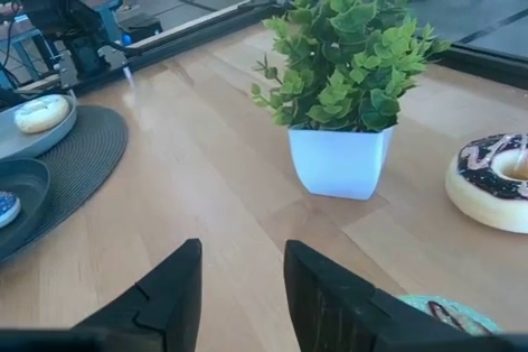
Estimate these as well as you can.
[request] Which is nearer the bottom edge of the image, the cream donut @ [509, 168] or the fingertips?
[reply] the fingertips
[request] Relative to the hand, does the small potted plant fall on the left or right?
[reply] right
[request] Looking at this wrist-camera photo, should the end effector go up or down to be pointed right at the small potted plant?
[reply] up
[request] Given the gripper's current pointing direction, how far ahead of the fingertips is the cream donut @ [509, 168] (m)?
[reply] 0.140 m
